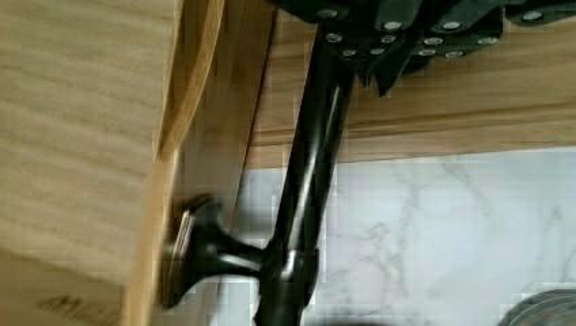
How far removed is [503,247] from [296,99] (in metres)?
0.15

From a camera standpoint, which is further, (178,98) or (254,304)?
(254,304)

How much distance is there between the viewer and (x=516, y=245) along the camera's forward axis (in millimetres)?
253

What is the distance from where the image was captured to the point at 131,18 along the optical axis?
0.26m

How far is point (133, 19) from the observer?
10.23 inches

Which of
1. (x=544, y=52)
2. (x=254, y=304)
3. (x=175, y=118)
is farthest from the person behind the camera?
(x=254, y=304)

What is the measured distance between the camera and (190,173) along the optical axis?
0.17 metres

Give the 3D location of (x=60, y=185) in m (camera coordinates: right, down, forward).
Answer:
(-0.153, 0.018, 0.276)

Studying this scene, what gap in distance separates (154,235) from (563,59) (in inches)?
9.26

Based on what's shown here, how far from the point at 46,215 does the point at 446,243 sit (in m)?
0.26

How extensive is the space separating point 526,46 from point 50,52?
0.958 feet

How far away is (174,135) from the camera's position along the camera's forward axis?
0.526 ft

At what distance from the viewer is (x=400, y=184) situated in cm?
26.3

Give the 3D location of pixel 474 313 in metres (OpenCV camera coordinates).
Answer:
(0.112, 0.096, 0.260)

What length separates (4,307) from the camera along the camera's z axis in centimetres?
22.6

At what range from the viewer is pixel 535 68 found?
0.788 ft

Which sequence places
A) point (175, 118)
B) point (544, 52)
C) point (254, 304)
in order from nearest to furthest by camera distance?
point (175, 118), point (544, 52), point (254, 304)

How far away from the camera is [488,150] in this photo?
0.814ft

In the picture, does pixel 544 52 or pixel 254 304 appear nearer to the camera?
pixel 544 52

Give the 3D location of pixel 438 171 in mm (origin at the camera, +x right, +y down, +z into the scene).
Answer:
(89, 8, 259)

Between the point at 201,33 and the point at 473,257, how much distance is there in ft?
0.67

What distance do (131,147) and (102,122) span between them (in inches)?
0.97

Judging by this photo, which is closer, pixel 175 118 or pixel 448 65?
pixel 175 118
